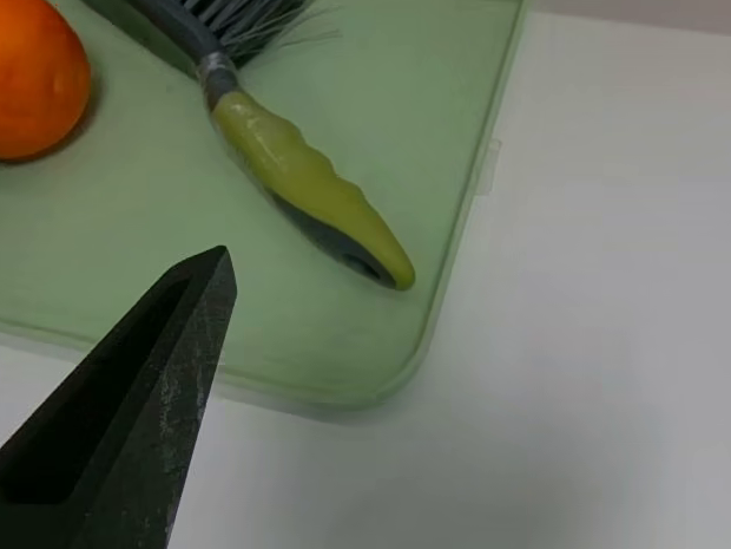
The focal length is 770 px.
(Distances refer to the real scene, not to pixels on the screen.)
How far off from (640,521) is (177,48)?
29.0cm

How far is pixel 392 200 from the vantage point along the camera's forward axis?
0.337 meters

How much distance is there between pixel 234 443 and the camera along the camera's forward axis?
0.302 metres

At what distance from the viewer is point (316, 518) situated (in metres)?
0.281

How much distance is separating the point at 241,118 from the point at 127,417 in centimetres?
26.3

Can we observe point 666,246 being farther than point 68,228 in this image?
No

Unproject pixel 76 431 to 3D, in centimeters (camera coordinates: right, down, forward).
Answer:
(-3.1, 1.7, 8.6)

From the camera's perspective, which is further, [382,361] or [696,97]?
[696,97]

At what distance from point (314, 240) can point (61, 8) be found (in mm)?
213

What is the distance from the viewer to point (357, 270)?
0.315 metres

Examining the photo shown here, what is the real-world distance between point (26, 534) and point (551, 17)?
14.12 inches

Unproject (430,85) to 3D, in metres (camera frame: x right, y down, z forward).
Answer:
(0.032, -0.089, 0.364)

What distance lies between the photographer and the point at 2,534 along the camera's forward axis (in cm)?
7.1

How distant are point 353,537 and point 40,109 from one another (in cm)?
22.7

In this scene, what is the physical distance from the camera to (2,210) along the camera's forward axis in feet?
1.235

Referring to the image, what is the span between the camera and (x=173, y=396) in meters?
0.096

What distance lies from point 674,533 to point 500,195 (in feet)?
0.507

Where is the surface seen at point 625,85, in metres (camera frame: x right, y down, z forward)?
(0.121, -0.087, 0.345)

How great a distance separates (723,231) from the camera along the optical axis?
0.301 metres

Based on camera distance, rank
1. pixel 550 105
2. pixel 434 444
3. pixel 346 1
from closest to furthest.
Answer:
1. pixel 434 444
2. pixel 550 105
3. pixel 346 1

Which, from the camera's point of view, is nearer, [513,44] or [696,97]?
[696,97]

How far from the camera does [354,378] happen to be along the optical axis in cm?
30.2

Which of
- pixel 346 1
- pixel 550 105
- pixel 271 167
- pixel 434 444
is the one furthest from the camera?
pixel 346 1
